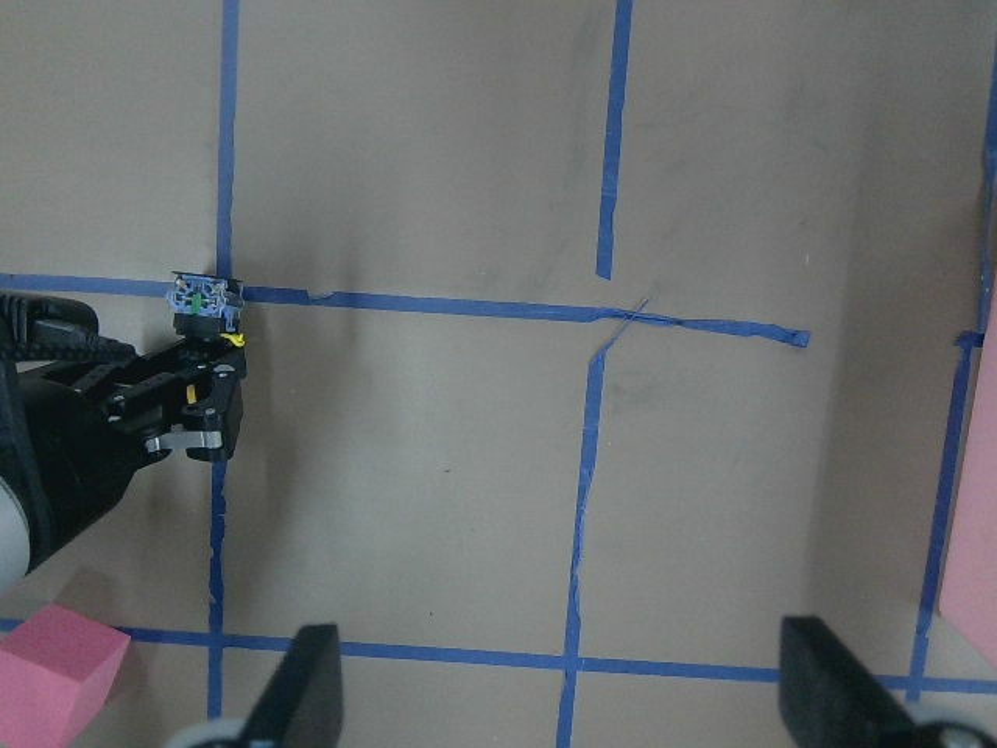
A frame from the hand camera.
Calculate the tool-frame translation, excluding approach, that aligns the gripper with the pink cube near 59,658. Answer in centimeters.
Left: 28.9 cm, down: 14.7 cm.
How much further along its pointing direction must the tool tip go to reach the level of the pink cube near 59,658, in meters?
0.270 m.
